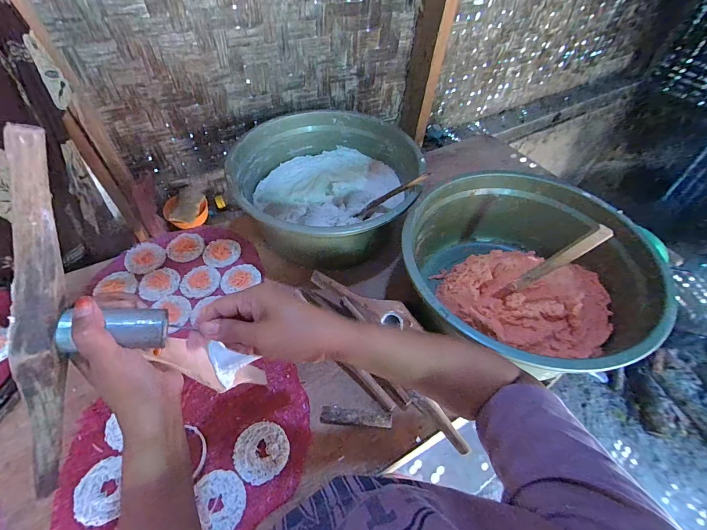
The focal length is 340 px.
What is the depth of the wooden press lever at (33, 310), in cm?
24.3
